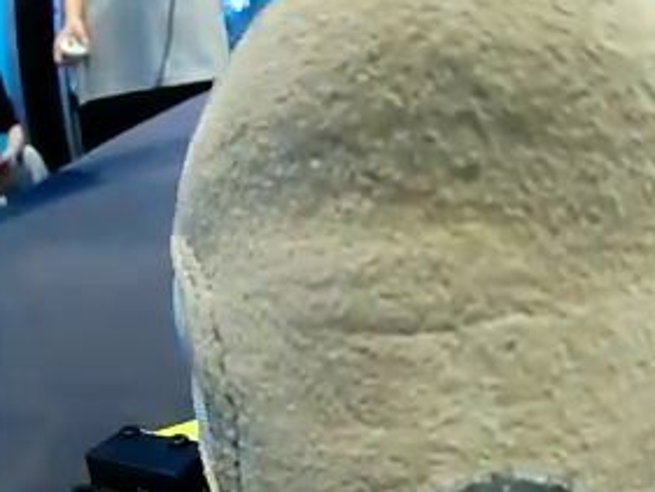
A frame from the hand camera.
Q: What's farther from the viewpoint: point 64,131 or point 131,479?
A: point 64,131
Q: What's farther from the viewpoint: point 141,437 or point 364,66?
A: point 141,437
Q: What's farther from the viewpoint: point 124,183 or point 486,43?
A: point 124,183
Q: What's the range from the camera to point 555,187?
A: 4.6 centimeters
